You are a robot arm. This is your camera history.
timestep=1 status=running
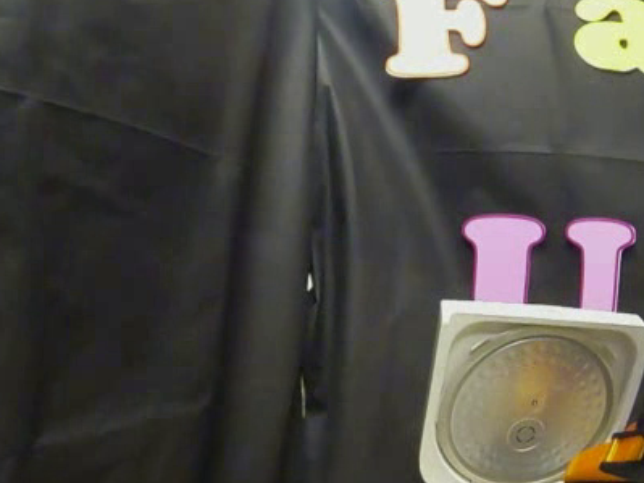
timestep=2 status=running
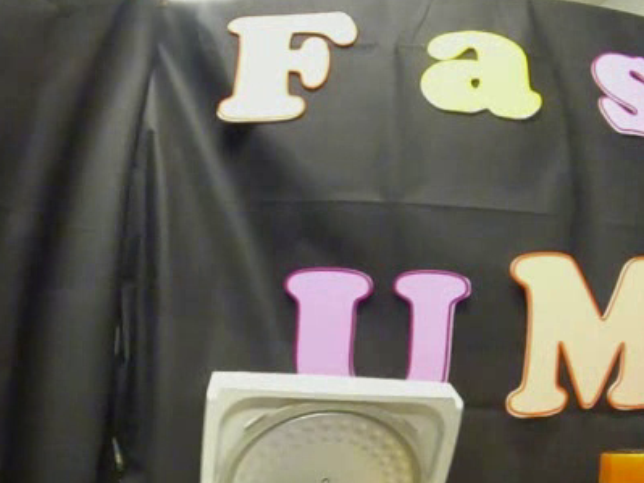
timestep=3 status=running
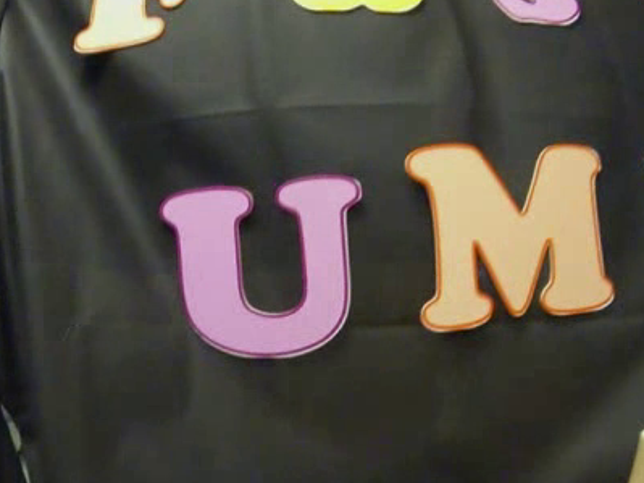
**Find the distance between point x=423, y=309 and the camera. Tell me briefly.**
Close to 69.7 centimetres.

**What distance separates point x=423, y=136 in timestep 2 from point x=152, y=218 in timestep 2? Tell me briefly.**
Somewhere around 49.8 centimetres.

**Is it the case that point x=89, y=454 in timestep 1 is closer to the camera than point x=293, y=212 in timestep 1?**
Yes

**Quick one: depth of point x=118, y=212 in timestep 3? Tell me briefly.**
Close to 73.3 centimetres.

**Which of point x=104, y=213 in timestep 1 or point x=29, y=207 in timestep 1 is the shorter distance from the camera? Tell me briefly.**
Point x=29, y=207 in timestep 1, by the look of it.

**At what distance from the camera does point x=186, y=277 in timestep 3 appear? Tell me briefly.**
70.6 centimetres or so.

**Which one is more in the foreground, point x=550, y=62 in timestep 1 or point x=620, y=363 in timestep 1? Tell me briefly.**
Point x=620, y=363 in timestep 1 is closest.

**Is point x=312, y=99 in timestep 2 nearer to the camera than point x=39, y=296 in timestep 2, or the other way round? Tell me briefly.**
Should be point x=39, y=296 in timestep 2.

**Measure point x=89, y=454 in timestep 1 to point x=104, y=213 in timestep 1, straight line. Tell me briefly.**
About 28.7 centimetres, straight-line.

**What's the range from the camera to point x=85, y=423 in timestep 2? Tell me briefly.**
65.8 centimetres, roughly.

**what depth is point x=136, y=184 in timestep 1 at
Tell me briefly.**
Point x=136, y=184 in timestep 1 sits about 53.1 centimetres away.

